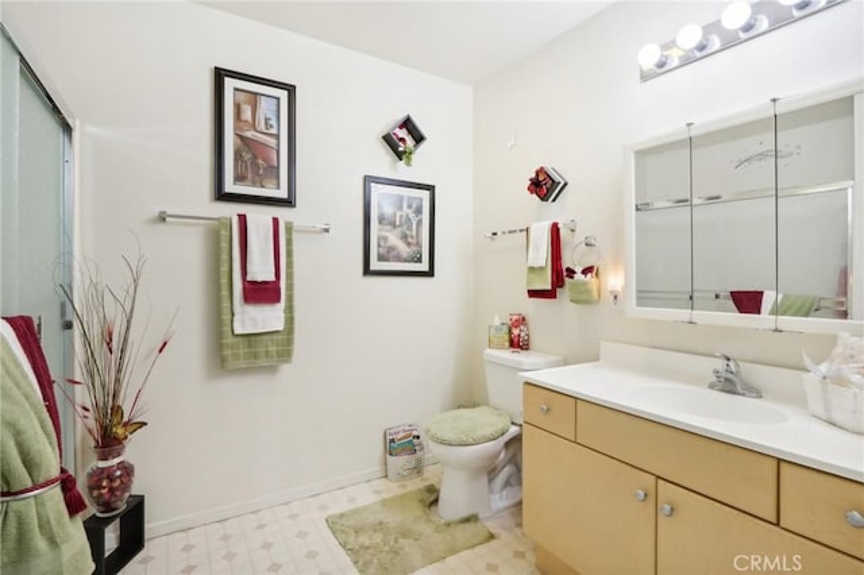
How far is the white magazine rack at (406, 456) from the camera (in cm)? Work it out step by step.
Edges: (403, 424), (403, 480)
Real size ~ 33.5 cm
Size in pixels = 480 - 424 = 56 px
Focal length ~ 400 px
Depth = focal length * real size / size in pixels = 400 * 33.5 / 56 = 239.3 cm
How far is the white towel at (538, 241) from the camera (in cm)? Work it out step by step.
Edges: (541, 221), (535, 267)
Real size ~ 24.1 cm
Size in pixels = sqrt((541 - 535)**2 + (267 - 221)**2) = 46 px
Depth = focal length * real size / size in pixels = 400 * 24.1 / 46 = 209.6 cm
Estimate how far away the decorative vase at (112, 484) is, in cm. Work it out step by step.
Edges: (109, 447), (109, 515)
Real size ~ 26.6 cm
Size in pixels = 515 - 447 = 68 px
Depth = focal length * real size / size in pixels = 400 * 26.6 / 68 = 156.5 cm
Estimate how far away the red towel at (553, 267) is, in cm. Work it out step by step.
Edges: (549, 223), (549, 299)
Real size ~ 38.4 cm
Size in pixels = 299 - 223 = 76 px
Depth = focal length * real size / size in pixels = 400 * 38.4 / 76 = 202.1 cm
